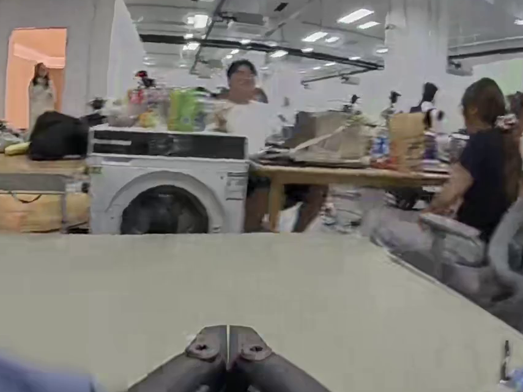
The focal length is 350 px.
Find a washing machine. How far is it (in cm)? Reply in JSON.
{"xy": [169, 183], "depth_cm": 124.8}
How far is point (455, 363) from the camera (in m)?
0.41
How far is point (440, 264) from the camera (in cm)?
111.8
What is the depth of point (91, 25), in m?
5.51
